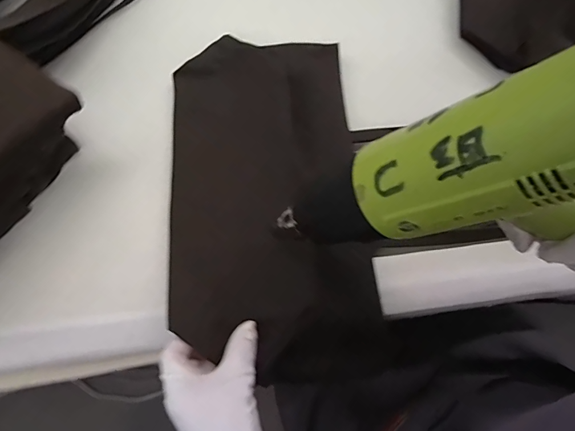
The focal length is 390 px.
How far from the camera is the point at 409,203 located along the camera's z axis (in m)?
0.230

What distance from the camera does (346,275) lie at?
1.292ft

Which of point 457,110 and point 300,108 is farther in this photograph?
point 300,108

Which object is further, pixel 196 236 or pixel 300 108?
pixel 300 108

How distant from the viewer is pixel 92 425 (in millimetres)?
992

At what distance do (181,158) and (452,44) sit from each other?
419 mm

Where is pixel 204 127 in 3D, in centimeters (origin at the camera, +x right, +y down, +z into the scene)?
(-9.7, -10.2, 45.2)

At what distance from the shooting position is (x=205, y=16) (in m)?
0.598

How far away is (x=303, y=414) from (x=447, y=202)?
0.398 metres

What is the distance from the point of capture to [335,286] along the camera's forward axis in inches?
15.28

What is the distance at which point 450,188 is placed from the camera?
0.209 metres

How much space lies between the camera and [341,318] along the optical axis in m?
0.382

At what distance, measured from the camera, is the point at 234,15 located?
609 mm

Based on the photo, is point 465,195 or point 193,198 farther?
point 193,198

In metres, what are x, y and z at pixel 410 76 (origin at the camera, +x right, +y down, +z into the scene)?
(0.197, -0.223, 0.618)

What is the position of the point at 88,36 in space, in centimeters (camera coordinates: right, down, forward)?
(-27.2, -24.5, 52.7)

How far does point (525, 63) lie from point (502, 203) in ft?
1.312

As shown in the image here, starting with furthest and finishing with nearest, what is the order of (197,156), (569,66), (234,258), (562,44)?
(562,44), (197,156), (234,258), (569,66)

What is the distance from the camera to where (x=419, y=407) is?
41.9 cm

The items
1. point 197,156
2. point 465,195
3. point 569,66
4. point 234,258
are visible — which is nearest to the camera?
point 569,66

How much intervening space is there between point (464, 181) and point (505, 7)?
421 millimetres

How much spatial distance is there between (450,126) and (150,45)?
1.635 ft

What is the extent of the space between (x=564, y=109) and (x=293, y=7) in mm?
544
